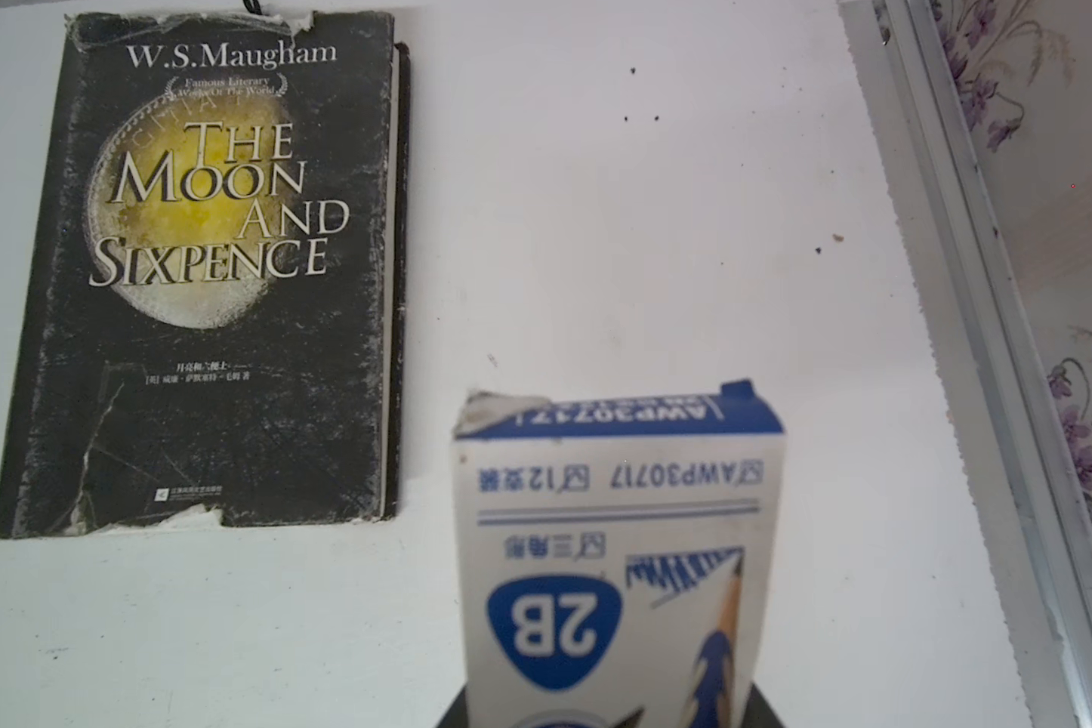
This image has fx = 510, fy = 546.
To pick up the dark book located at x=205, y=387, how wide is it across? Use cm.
15.7 cm

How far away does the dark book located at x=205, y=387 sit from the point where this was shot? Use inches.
8.1 in from the camera.

